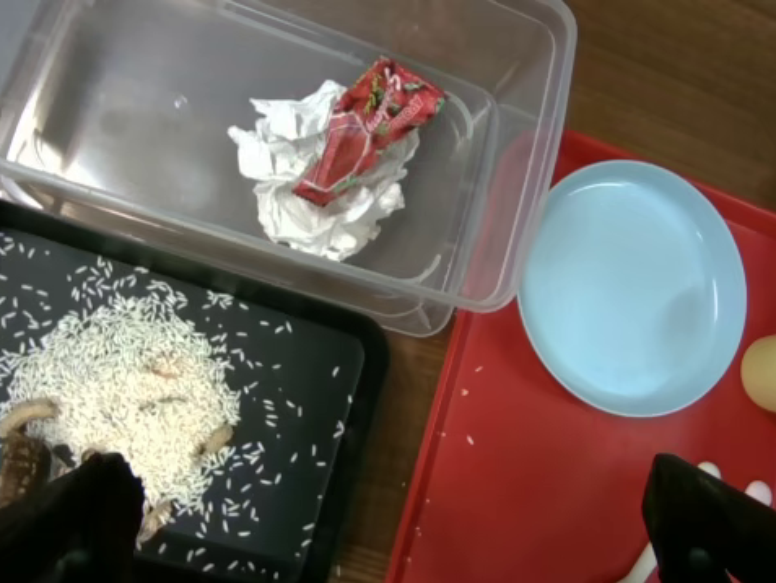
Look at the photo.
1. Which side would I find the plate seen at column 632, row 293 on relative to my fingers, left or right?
right
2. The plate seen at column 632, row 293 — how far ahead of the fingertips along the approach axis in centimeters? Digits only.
28
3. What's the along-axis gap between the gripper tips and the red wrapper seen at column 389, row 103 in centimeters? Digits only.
30
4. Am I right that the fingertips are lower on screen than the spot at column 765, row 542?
no
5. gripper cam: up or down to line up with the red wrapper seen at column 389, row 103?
up
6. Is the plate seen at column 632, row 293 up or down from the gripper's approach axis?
down
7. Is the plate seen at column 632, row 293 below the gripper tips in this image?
no
